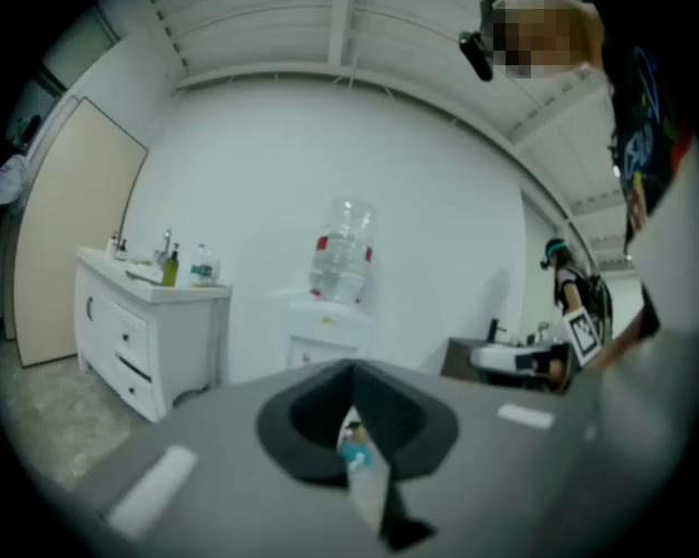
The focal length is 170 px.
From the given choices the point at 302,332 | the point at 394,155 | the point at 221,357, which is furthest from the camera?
the point at 394,155

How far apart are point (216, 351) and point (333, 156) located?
1.366m

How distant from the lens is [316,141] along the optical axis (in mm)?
898

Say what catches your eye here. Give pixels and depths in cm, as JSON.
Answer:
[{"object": "dispenser", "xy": [326, 325], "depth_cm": 56.2}]

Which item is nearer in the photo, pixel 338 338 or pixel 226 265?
pixel 338 338

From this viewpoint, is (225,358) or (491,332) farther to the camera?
(491,332)

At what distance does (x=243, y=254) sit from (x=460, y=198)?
4.879 ft

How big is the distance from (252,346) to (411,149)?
164.7cm

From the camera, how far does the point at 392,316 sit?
3.064 feet

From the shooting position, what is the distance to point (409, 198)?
3.183ft

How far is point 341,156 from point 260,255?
30.96 inches

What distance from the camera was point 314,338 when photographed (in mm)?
555

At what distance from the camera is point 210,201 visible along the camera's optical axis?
2.555 feet

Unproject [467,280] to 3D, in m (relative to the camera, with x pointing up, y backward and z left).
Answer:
(-0.010, -1.019, -0.818)

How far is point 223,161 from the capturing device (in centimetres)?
79.8

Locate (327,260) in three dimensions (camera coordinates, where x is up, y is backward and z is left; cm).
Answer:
(7.2, -62.8, 8.2)

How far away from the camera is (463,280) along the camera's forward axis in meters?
1.014

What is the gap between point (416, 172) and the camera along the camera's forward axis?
0.984 m
